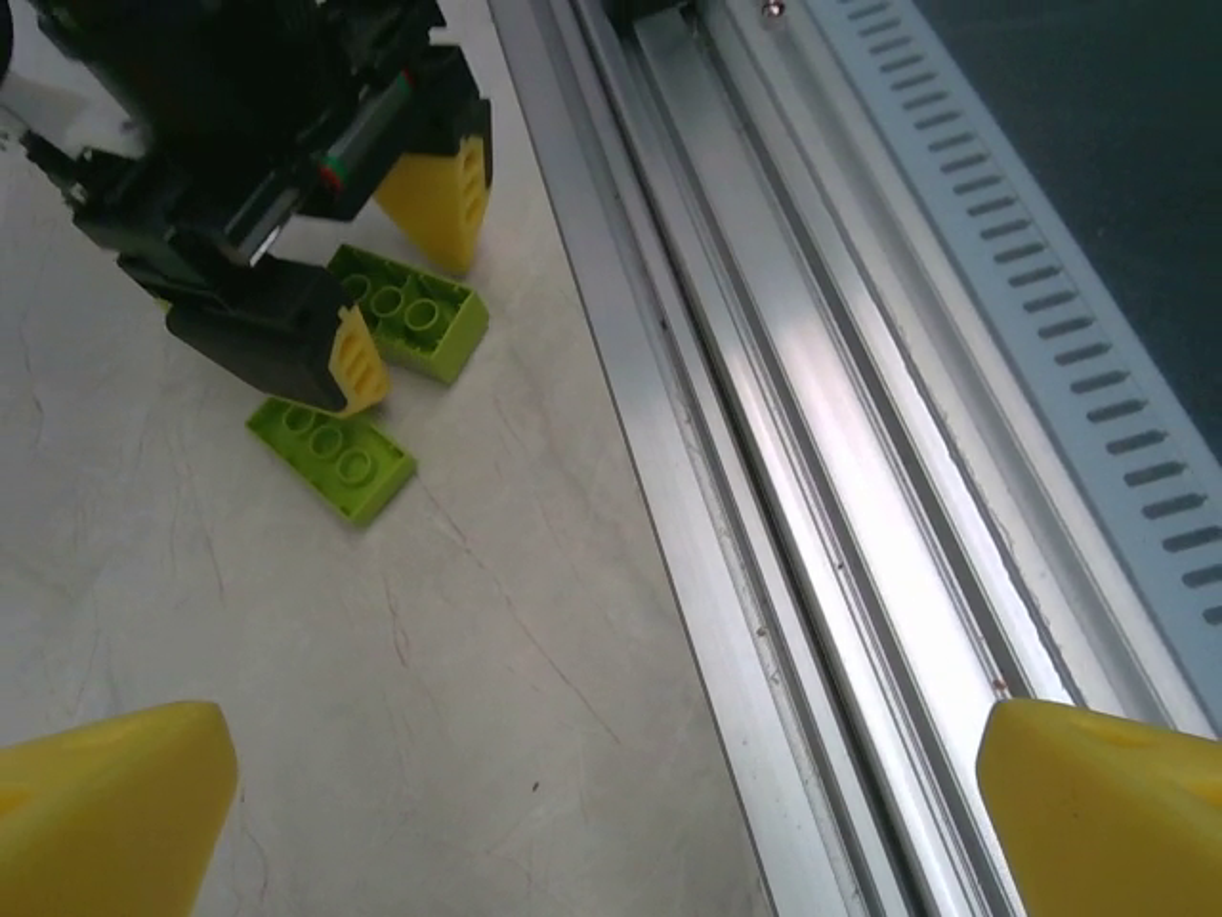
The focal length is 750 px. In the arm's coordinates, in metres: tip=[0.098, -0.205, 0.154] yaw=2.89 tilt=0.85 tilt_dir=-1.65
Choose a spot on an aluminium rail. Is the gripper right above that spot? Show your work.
Aluminium rail: pixel (764, 478)
Going straight down, the gripper lands at: (697, 754)
Error right in the image ≈ 0.026 m
Error up in the image ≈ 0.086 m
Image right, in the arm's axes = (cos(yaw), sin(yaw)) = (cos(2.89), sin(2.89)) = (-0.969, 0.249)
Image up, in the arm's axes = (-sin(yaw), cos(yaw)) = (-0.249, -0.969)
Move = error right * image right + error up * image up = 0.026 * (-0.969, 0.249) + 0.086 * (-0.249, -0.969) = (-0.047, -0.077) m
Target = tip + move = (0.098, -0.205) + (-0.047, -0.077) = (0.051, -0.282) m
Distance to move = sqrt((-0.047)^2 + (-0.077)^2) = 0.090 m
Lined up (within 0.02 m)? 0.090 >= 0.02, so no
